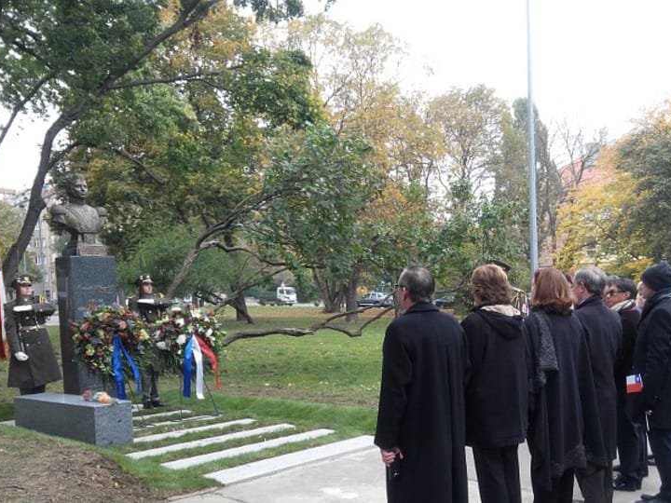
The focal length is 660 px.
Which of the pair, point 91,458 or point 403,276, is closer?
point 403,276

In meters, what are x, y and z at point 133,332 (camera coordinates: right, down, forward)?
(-2.68, 1.07, 9.02)

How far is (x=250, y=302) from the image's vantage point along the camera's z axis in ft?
259

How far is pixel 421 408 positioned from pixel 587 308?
70.4 inches

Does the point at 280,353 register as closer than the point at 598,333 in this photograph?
No

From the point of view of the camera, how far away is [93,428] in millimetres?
7709

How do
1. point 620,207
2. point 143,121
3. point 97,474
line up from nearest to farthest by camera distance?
point 97,474
point 143,121
point 620,207

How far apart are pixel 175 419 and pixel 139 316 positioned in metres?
1.69

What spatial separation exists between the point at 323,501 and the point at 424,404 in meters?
2.20

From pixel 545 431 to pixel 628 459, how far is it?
6.50ft

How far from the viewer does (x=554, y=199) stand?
40.6 meters

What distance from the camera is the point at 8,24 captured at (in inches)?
634

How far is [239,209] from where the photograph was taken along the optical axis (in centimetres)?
1439

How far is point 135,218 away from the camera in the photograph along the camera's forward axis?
28.2 meters

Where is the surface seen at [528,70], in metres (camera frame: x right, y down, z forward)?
(4.18, -3.92, 14.09)

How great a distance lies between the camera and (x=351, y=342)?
76.4 feet

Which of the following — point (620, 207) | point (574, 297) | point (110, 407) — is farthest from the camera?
point (620, 207)

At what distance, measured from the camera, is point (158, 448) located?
7.84m

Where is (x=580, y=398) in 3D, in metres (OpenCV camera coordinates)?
(1.70, 1.02, 4.51)

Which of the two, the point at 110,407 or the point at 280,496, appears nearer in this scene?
the point at 280,496

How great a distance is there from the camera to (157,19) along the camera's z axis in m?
15.3

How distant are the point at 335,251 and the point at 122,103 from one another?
24.8ft

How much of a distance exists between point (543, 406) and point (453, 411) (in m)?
0.72
